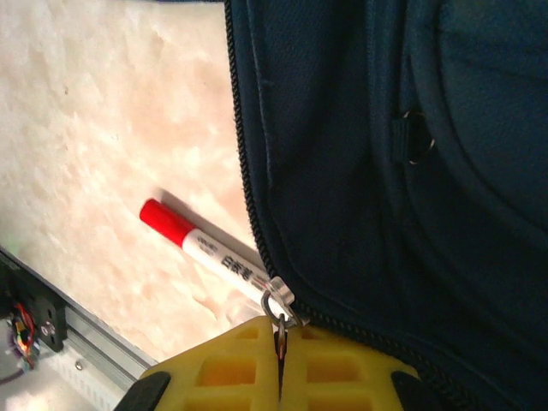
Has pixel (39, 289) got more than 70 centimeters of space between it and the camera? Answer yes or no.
No
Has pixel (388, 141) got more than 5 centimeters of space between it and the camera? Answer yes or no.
Yes
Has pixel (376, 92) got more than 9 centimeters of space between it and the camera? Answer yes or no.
Yes
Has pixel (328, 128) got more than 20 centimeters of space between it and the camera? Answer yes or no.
No
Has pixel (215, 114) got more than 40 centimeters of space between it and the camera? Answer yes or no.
No
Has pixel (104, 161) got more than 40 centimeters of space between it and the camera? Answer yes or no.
No
